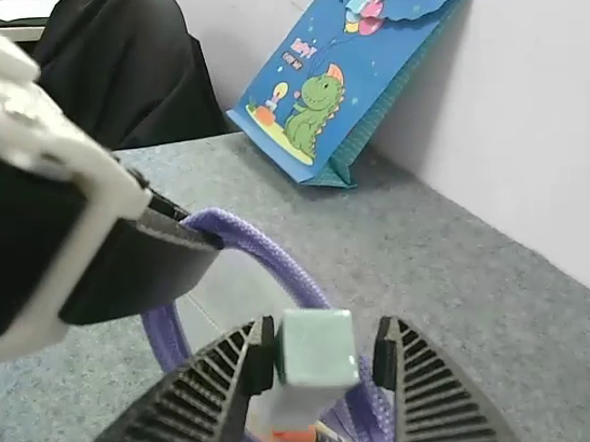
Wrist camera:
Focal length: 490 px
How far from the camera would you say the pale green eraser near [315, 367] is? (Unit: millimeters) Roughly 115 millimeters.
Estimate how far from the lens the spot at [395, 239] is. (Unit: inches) Roughly 18.4 inches.
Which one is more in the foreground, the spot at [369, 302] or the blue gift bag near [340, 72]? The spot at [369, 302].
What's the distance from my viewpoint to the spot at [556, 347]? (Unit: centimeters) Roughly 36.8 centimeters.
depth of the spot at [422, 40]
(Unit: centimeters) Roughly 47.9 centimeters.
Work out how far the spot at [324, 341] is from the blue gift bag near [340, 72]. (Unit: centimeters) Roughly 45.7 centimeters.
